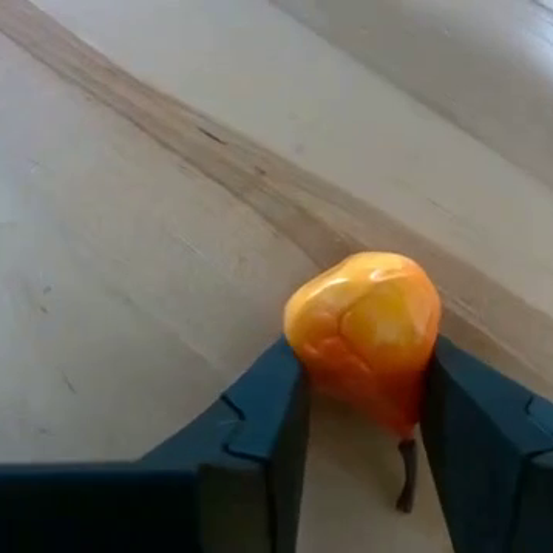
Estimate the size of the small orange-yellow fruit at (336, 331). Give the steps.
Physical span ≈ 2.8 cm
Endpoints: (285, 321), (432, 352)
Span in the image = √((432 − 285)² + (352 − 321)²) = 150 px
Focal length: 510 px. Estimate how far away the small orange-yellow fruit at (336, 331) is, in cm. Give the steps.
Distance = focal length × physical span / span in the image = 510 × 2.8 / 150 = 9.5 cm
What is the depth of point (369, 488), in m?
0.103
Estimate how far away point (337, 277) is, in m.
0.095
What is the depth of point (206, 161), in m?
0.124
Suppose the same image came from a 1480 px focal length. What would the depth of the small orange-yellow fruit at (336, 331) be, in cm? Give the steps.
Distance = focal length × physical span / span in the image = 1480 × 2.8 / 150 = 27.6 cm
